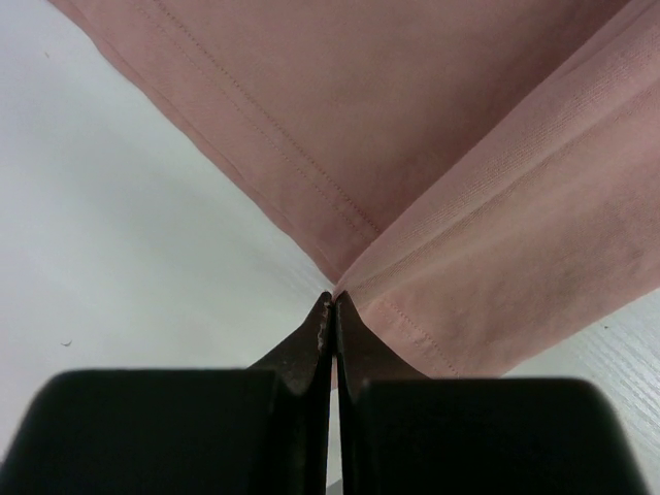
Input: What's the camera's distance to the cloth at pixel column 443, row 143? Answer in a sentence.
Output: That's 14.9cm.
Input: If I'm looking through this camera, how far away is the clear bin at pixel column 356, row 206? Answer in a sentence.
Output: The camera can't see the clear bin from here.
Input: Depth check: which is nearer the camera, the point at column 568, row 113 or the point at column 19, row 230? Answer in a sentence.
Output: I'd say the point at column 568, row 113.
